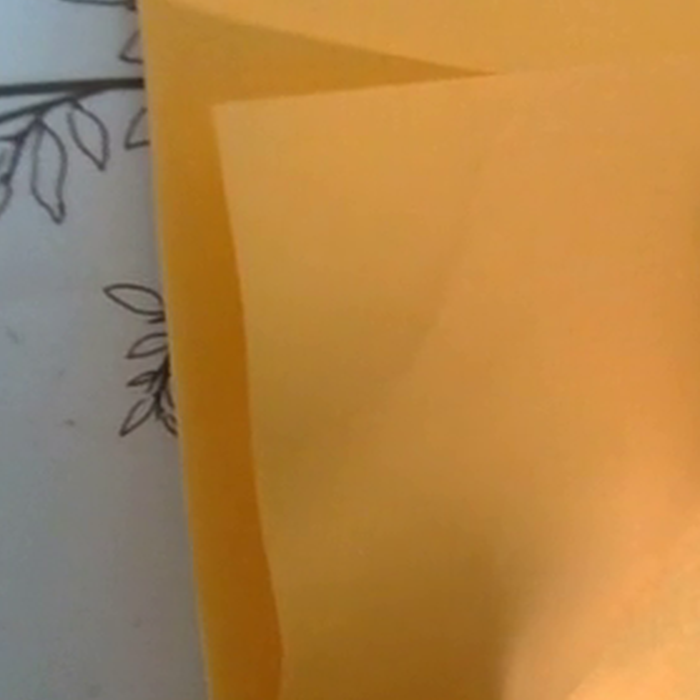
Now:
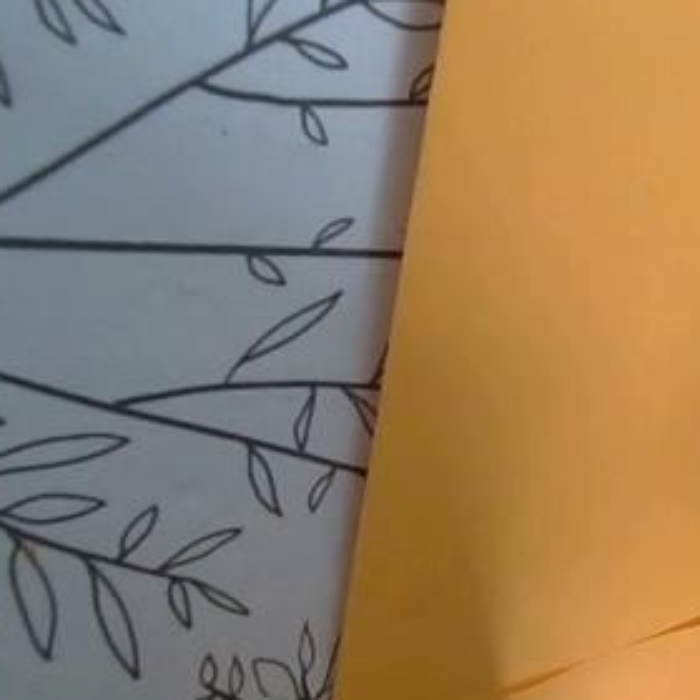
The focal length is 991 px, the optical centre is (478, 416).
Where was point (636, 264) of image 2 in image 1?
out of view
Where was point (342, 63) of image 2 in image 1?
out of view
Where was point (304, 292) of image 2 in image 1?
out of view
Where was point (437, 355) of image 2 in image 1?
out of view
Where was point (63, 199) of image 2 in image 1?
out of view
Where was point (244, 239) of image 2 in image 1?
out of view
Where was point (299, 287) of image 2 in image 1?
out of view
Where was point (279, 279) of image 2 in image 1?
out of view
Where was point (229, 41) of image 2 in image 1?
out of view
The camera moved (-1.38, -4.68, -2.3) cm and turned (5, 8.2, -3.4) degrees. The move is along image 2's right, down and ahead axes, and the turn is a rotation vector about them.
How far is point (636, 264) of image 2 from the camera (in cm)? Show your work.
In image 1: out of view, so can't triangulate
Depth ≈ 8.4 cm
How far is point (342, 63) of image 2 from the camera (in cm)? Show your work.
In image 1: out of view, so can't triangulate
Depth ≈ 6.2 cm
